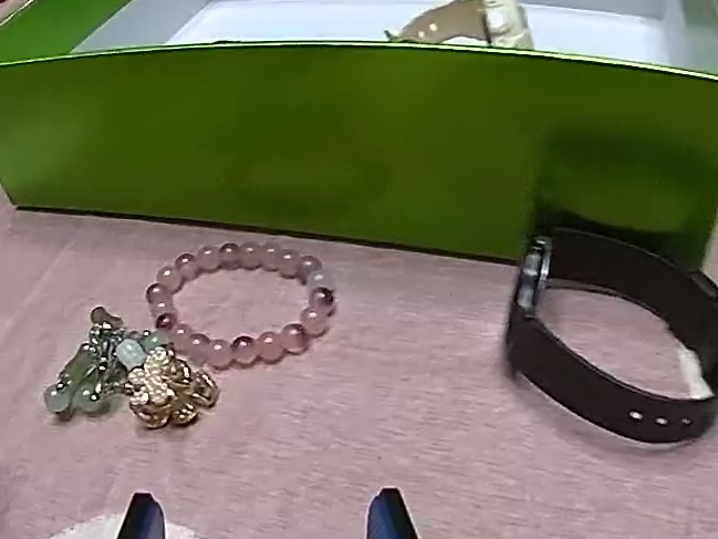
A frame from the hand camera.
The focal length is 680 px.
**Question:** distance from camera to the black watch seen at 700,325 (millimetres)? Format: JSON
**Answer:** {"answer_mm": 162}

**Question:** Edge to edge, how wide is the charm seen at 166,391 (millimetres)? Format: JSON
**Answer:** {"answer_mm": 23}

**Question:** How far is the charm seen at 166,391 from me, looking through this camera (millimetres)? Format: JSON
**Answer:** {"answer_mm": 187}

**Question:** Quick one: depth of the box seen at 215,71 (millimetres)? Format: JSON
**Answer:** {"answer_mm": 187}

